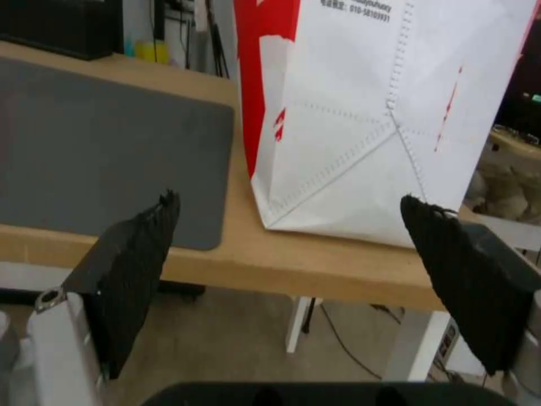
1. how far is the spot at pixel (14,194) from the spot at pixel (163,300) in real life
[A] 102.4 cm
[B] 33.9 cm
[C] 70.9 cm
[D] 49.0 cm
A
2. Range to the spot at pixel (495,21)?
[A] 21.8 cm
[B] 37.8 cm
A
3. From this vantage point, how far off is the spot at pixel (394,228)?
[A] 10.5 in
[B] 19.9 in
A
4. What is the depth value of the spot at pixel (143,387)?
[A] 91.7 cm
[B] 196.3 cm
A
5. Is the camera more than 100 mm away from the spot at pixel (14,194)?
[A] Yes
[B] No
A
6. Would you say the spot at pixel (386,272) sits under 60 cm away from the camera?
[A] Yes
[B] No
A
